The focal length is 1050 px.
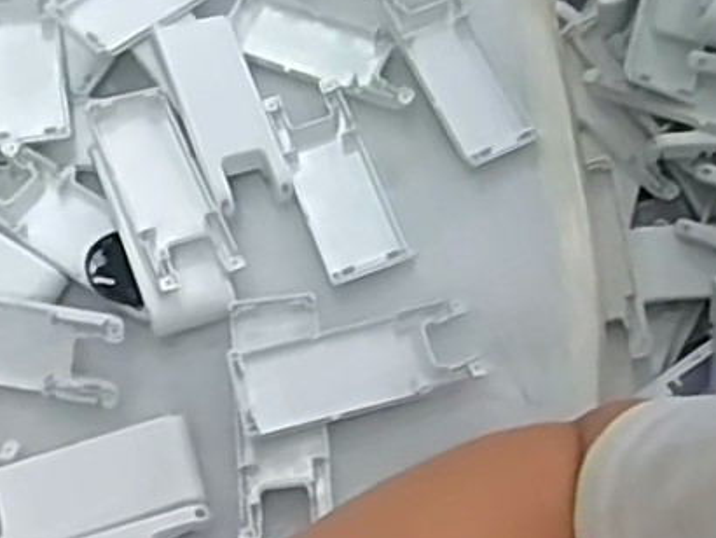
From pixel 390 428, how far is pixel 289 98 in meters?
0.171

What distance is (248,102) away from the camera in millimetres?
505

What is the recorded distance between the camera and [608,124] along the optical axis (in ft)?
1.798

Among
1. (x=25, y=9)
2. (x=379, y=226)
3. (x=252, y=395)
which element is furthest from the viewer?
(x=25, y=9)

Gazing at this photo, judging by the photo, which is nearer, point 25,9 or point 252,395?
point 252,395

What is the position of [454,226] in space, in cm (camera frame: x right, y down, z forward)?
(4.5, -2.0, 48.4)

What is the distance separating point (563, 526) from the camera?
33.5 cm

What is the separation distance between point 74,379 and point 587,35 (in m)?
0.311

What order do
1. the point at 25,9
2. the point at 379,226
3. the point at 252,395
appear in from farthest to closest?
the point at 25,9, the point at 379,226, the point at 252,395

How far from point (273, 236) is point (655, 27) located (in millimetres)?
217

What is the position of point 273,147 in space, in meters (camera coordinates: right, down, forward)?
(-0.040, -0.058, 0.497)

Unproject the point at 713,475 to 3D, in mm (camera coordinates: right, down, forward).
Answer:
(97, 57, 284)

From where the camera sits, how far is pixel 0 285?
469 millimetres

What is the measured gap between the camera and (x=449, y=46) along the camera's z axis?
1.676ft

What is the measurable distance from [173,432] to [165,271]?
69mm

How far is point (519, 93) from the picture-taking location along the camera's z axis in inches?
19.80

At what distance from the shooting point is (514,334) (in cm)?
46.3

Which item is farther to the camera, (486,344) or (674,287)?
(674,287)

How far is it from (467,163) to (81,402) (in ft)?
0.669

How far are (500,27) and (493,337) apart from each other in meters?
0.158

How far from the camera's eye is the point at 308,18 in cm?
53.7

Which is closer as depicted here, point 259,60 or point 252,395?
point 252,395

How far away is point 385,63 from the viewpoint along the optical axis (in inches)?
20.34
